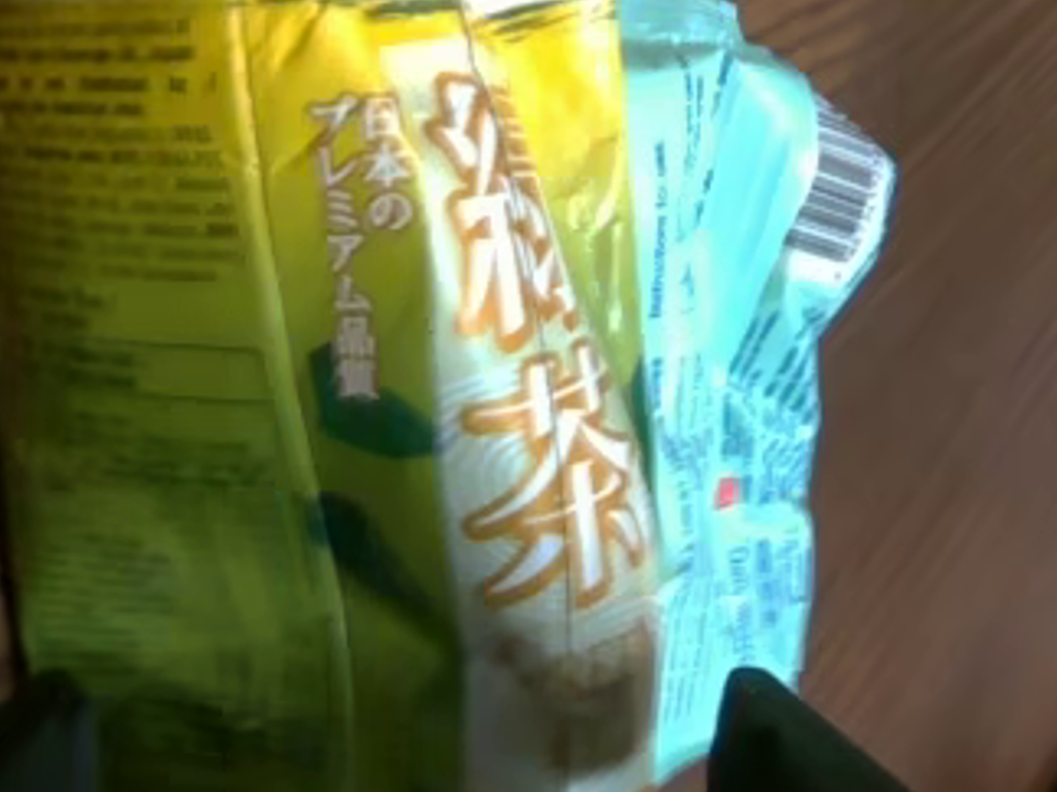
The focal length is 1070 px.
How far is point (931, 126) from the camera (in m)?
0.23
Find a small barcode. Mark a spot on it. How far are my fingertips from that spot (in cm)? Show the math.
Where the fingertips would meet: pixel (373, 726), depth ~ 9.5 cm
Small barcode: pixel (842, 217), depth ~ 14.8 cm
Forward = object depth - fingertip depth = 14.8 - 9.5 = 5.3 cm
Right of the fingertips ~ 6.5 cm
Down from the fingertips ~ -5.2 cm
Straight-line distance = sqrt(forward**2 + right**2 + down**2) = sqrt(5.3**2 + 6.5**2 + (-5.2)**2) = 9.9 cm
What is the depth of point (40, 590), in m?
0.11
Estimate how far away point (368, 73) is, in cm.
7.8
